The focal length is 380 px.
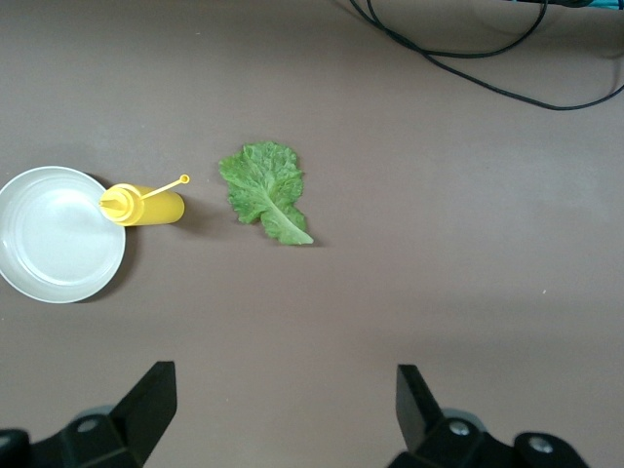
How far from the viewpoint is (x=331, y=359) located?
22.52 inches

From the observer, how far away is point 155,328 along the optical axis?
1.871 feet

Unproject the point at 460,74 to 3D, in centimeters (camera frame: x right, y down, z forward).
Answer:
(21.3, -23.4, 54.5)

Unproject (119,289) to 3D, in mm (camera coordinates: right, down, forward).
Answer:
(-295, 81, 567)

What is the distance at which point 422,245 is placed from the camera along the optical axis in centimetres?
56.3

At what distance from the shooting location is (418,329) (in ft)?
1.867

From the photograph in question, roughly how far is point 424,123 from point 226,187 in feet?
1.005

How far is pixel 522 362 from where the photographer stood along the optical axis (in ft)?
1.876

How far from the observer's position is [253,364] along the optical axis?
57.3cm

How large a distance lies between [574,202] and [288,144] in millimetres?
435

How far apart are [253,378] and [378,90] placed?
18.52 inches

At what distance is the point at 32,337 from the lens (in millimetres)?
571

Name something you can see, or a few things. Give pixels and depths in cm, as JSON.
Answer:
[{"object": "yellow mustard bottle", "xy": [146, 205], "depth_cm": 43.2}, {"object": "beige plate", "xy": [59, 234], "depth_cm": 55.6}, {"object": "green lettuce leaf", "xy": [266, 191], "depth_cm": 53.8}]

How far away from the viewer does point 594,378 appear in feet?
1.880

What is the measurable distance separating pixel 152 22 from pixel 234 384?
550 mm
